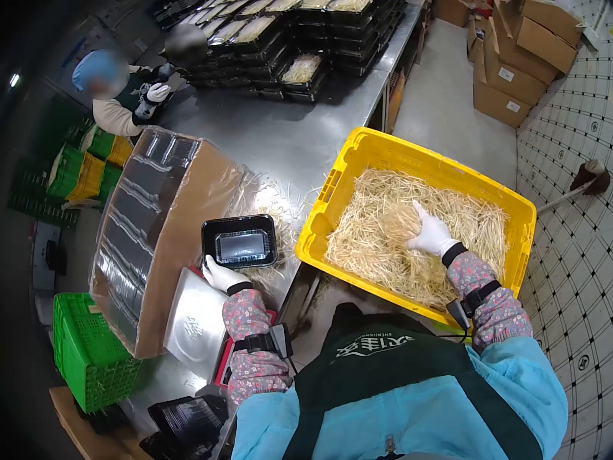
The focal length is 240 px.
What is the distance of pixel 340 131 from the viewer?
2.308 feet

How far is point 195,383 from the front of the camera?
25.71 inches

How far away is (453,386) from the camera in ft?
0.628

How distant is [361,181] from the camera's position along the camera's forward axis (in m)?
0.759

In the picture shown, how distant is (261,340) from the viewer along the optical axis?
1.362 feet

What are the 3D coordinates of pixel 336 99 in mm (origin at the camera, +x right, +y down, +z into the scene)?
(96, -452, 723)

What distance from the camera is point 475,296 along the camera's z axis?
0.344m

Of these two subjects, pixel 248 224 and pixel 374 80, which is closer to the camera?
pixel 248 224

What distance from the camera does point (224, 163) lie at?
0.656 meters

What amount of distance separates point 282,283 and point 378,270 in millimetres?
271

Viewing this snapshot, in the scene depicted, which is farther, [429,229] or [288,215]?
[288,215]

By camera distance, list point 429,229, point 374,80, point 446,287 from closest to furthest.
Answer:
1. point 429,229
2. point 446,287
3. point 374,80

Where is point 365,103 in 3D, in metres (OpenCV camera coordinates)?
(0.193, -0.433, 0.702)

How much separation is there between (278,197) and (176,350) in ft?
1.934

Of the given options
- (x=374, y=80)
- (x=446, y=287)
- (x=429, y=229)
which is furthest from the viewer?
(x=374, y=80)

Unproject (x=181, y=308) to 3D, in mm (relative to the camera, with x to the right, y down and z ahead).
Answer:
(-382, 235, 611)

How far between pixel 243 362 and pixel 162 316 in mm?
412

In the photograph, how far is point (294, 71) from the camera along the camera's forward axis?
2.143ft

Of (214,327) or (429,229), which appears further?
(214,327)

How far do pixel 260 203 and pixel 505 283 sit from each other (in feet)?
2.476

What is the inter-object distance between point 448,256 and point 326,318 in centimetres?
103.1

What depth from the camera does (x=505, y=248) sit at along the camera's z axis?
1.591ft

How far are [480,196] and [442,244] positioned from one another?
0.896 feet
